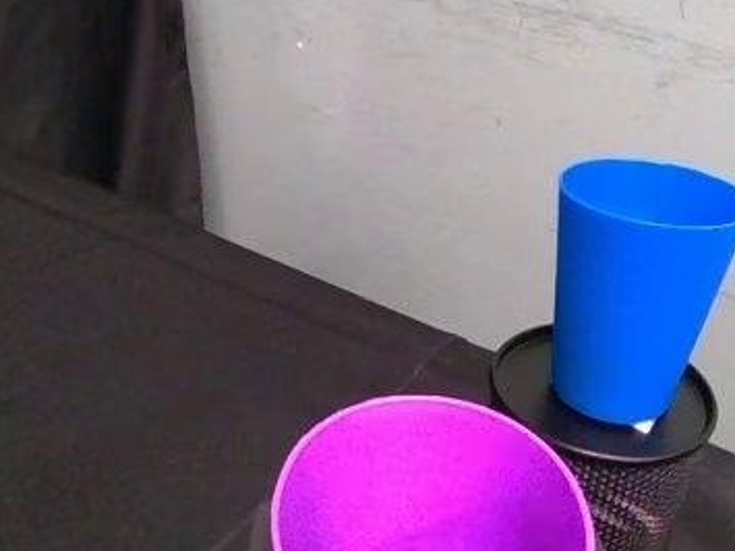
Please tell me the depth of the spot at [243, 30] as seen from the camera.
=> The depth is 922 mm.
What is the direct line distance between the spot at [15, 166] and the spot at [384, 297]?
=> Estimated: 415 mm.
What's the as-the-crow-flies distance from the spot at [442, 433] to the spot at [32, 514]?
=> Approximately 275 mm.
Camera-to-spot at [15, 166] range?
=> Its depth is about 718 mm.
How far apart are the spot at [243, 30] and the spot at [572, 19] in real space, point to point?
=> Somewhere around 402 mm.
For this image, determine the depth of the spot at [611, 172].
=> 301 mm.
Looking at this photo, what's the depth of the spot at [384, 297]?
=> About 937 mm from the camera.
